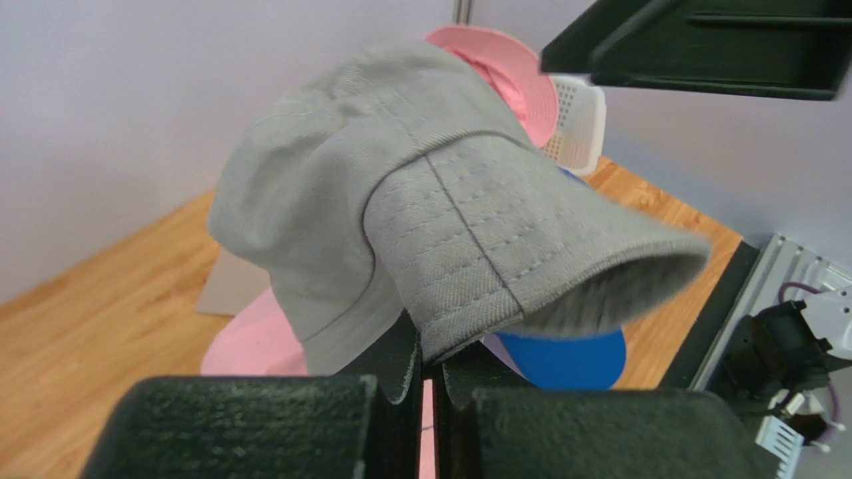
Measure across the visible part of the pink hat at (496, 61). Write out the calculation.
True span: about 24.2 cm
Edges: (459, 25), (557, 120)
Apparent span = sqrt((557 - 459)^2 + (120 - 25)^2) = 136 px
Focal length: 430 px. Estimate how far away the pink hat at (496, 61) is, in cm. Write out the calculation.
Distance from the camera = focal length * true span / apparent span = 430 * 24.2 / 136 = 76.5 cm
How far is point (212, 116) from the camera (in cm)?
63.8
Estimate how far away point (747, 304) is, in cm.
66.0
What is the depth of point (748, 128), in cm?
68.0
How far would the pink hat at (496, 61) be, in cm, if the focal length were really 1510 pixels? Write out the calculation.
Distance from the camera = focal length * true span / apparent span = 1510 * 24.2 / 136 = 268.7 cm
